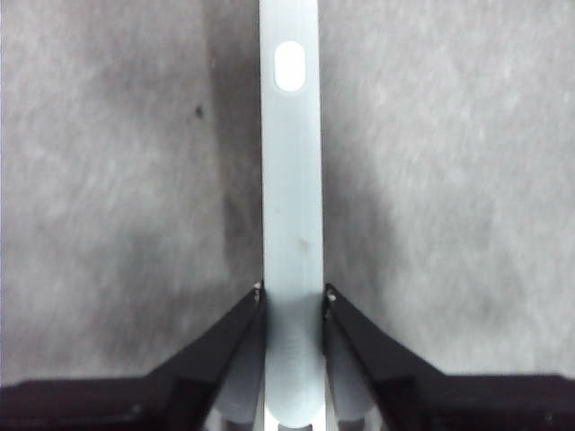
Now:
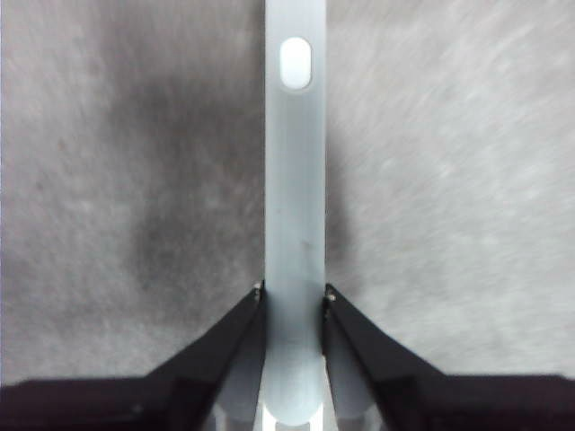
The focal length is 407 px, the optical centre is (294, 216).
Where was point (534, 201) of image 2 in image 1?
[513, 107]
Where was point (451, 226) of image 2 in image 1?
[399, 167]
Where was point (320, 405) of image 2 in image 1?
moved
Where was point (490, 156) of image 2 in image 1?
[442, 59]
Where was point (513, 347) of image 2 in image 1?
[510, 309]
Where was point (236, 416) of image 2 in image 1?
on the gripper
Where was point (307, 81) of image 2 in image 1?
moved
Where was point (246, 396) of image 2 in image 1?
on the gripper
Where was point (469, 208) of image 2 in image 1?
[421, 137]
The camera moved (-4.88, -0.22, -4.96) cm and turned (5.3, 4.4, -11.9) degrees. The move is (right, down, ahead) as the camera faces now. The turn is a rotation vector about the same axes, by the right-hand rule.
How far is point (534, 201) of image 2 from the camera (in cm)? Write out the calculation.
Match in image 1: (513, 107)
Lens distortion: small
With the camera's turn undone = (513, 107) rotated by (-5.3, -4.4, 11.9) degrees = (484, 191)
Parallax in x = 484 - 534 = -50 px
Pixels from centre = 484 - 294 = 190 px
Depth = (focal length * move right - pixels from centre * move ahead) / parallax = (407 * (-4.88) - 190 * (-4.96)) / (-50) = (-1986.16 - (-942.4)) / (-50) = -1043.76 / (-50) = 20.9 cm
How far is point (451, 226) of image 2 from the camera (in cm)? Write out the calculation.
Match in image 1: (399, 167)
Lens distortion: small
With the camera's turn undone = (399, 167) rotated by (-5.3, -4.4, 11.9) degrees = (370, 224)
Parallax in x = 370 - 451 = -81 px
Pixels from centre = 370 - 294 = 76 px
Depth = (focal length * move right - pixels from centre * move ahead) / parallax = (407 * (-4.88) - 76 * (-4.96)) / (-81) = (-1986.16 - (-376.96)) / (-81) = -1609.2 / (-81) = 19.9 cm
